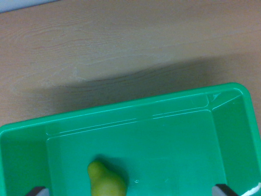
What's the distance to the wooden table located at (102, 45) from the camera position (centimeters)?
It's roughly 53.3 centimeters from the lens.
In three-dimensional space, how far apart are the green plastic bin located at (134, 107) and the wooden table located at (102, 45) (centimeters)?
approx 20.7 centimeters
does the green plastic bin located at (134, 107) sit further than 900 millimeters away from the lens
no
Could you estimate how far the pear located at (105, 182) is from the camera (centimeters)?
44.2 centimeters.
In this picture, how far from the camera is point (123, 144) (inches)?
Somewhere near 19.9 inches.
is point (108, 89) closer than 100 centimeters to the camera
yes
